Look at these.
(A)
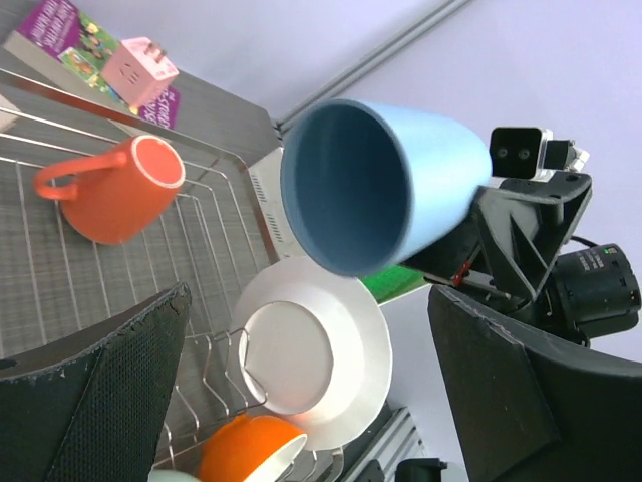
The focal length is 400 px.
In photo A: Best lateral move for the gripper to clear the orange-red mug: right.
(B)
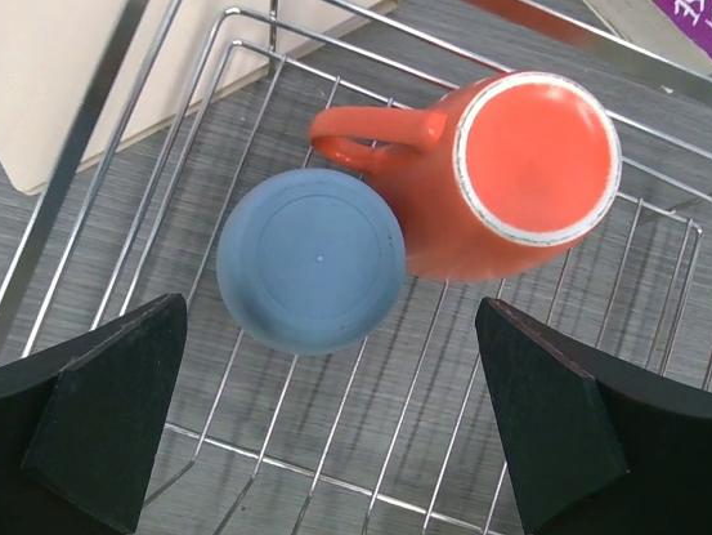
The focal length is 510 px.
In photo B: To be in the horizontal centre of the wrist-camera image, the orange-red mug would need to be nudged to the left.
